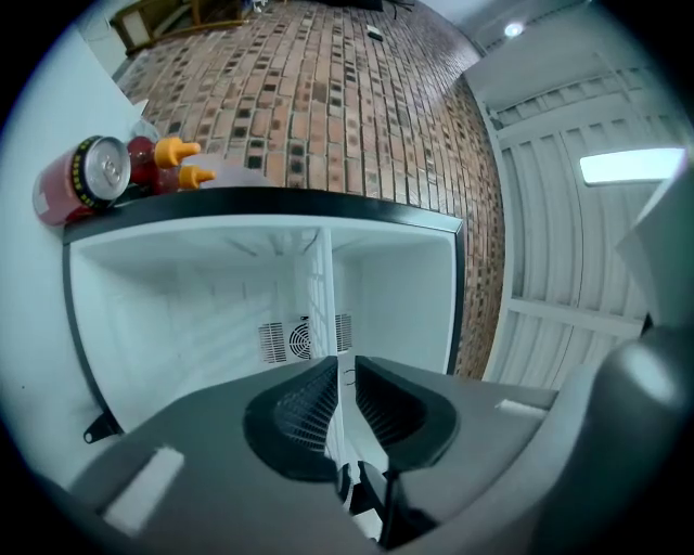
<question>The back wall vent at <299, 338> further away than the spot at <490, 263>?
a. No b. Yes</question>
<answer>a</answer>
<question>Say the depth of the spot at <463, 205>.
a. 69.3 centimeters b. 105.0 centimeters</question>
<answer>a</answer>
<question>how far is the back wall vent at <299, 338> from the spot at <455, 191> in real life
a. 42.4 centimeters b. 90.4 centimeters</question>
<answer>b</answer>
<question>What depth does the camera see the spot at <462, 349> at?
a. 42.2 centimeters b. 81.1 centimeters</question>
<answer>b</answer>
<question>What's the depth of the spot at <455, 191> in this frame?
a. 130.3 centimeters b. 66.5 centimeters</question>
<answer>b</answer>
